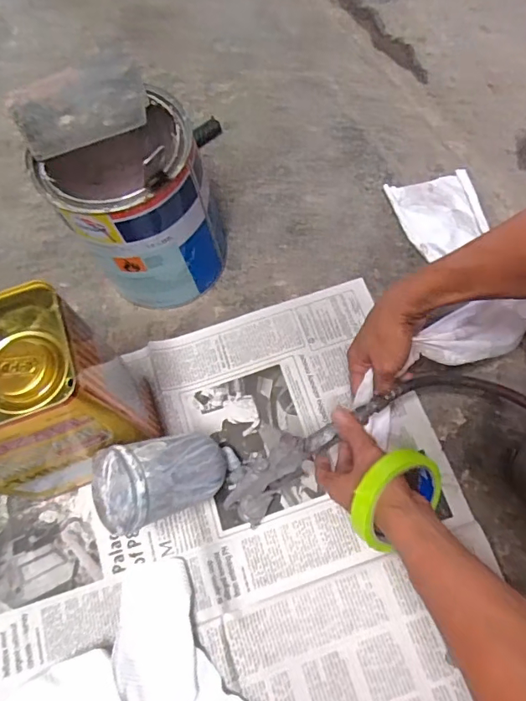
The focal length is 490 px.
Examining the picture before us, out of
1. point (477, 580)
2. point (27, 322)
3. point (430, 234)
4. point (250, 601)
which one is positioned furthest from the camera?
point (430, 234)

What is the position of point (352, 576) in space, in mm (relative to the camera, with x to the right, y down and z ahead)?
(95, 241, 512)

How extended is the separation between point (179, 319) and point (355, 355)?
9.61 inches

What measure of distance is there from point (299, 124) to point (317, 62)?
0.14 meters

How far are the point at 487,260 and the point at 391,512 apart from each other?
22.6 centimetres

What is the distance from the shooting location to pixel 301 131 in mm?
740

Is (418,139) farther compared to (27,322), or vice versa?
(418,139)

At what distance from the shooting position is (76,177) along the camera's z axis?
595mm

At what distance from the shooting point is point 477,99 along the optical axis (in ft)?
2.60

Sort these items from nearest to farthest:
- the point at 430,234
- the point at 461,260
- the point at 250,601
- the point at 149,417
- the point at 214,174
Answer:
1. the point at 461,260
2. the point at 250,601
3. the point at 149,417
4. the point at 430,234
5. the point at 214,174

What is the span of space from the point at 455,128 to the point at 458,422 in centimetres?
49.6

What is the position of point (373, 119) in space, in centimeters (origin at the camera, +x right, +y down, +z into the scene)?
(17.2, -35.7, 74.8)

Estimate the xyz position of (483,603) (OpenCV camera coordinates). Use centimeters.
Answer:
(14.4, 16.5, 31.0)

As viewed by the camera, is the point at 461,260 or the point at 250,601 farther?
the point at 250,601

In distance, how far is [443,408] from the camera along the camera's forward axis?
0.57 metres

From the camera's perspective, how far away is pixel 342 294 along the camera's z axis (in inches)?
24.86

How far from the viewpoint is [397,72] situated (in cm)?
81.9

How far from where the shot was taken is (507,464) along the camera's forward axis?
53.8cm

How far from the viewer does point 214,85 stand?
782 mm

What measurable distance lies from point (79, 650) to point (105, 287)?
1.399ft

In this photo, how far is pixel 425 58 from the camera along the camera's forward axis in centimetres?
83.5

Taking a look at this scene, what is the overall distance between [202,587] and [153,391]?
0.23 meters

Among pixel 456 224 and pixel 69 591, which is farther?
pixel 456 224
